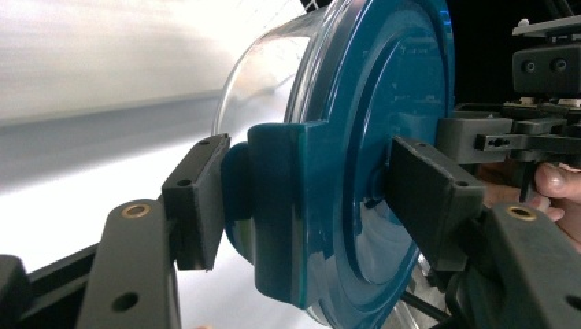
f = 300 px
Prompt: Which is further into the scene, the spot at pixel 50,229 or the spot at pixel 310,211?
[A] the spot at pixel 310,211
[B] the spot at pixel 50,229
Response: B

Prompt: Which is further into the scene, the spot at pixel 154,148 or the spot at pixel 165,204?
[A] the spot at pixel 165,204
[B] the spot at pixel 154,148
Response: B

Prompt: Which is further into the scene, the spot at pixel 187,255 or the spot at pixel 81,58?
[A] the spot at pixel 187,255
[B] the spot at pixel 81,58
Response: B

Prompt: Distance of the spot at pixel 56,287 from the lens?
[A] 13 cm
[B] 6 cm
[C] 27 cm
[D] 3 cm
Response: B

